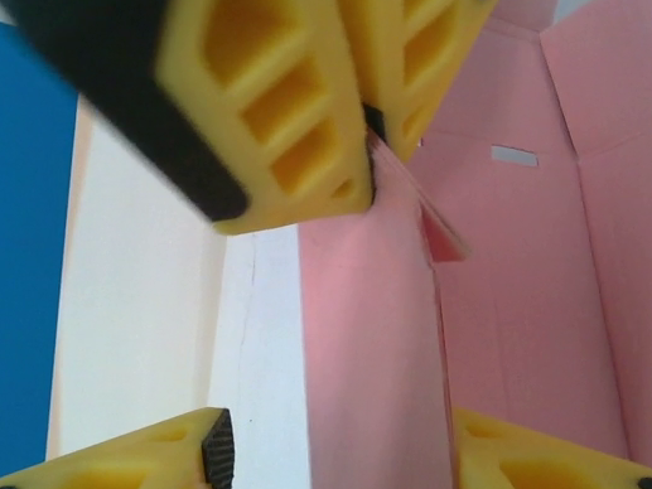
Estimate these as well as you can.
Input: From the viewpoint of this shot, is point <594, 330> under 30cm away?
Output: yes
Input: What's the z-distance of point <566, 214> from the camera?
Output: about 16cm
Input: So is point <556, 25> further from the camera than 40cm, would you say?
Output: no
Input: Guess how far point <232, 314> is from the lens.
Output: about 41cm
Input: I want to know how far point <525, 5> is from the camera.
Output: about 17cm
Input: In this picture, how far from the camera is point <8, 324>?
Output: about 37cm
